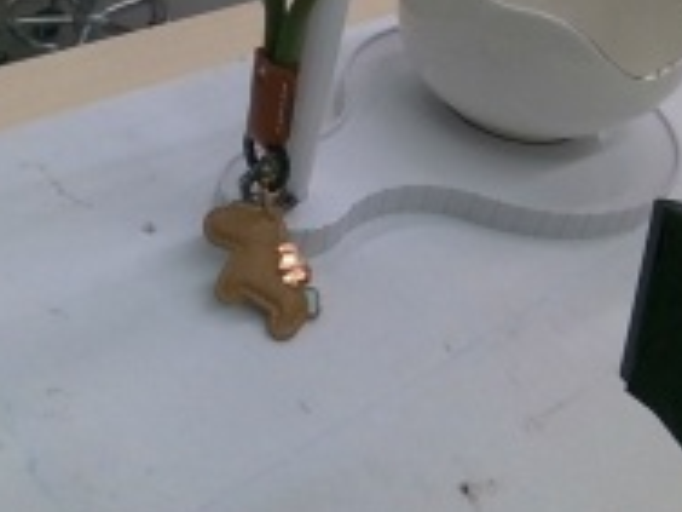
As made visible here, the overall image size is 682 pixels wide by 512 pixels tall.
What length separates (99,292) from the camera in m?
0.299

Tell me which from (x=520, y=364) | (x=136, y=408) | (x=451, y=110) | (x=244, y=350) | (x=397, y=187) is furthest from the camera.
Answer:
(x=451, y=110)

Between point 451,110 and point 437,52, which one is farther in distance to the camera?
point 451,110

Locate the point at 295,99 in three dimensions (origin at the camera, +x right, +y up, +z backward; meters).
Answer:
(-0.018, 0.061, -0.306)

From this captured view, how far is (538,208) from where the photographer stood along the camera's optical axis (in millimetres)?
370

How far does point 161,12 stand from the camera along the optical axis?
5.475 ft

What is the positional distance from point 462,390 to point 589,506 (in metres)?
0.053

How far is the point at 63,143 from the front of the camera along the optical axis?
0.356 meters

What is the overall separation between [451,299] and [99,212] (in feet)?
0.494

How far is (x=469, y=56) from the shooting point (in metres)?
0.358

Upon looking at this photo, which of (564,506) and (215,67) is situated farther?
(215,67)

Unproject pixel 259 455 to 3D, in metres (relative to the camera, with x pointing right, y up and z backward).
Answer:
(-0.028, -0.066, -0.267)

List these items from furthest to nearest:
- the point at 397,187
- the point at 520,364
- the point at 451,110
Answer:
the point at 451,110 > the point at 397,187 > the point at 520,364

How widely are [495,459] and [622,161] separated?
185 millimetres

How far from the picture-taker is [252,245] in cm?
31.0

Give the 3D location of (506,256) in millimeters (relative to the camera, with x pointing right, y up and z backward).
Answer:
(68, 1, -364)

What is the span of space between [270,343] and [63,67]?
235mm

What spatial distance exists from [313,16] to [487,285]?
13.7cm

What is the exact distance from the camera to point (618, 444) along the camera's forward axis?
30.5 cm

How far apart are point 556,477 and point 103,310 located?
0.167m

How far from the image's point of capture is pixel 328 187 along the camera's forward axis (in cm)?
35.2

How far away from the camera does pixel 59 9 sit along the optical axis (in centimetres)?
153.7

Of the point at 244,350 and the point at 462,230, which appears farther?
the point at 462,230
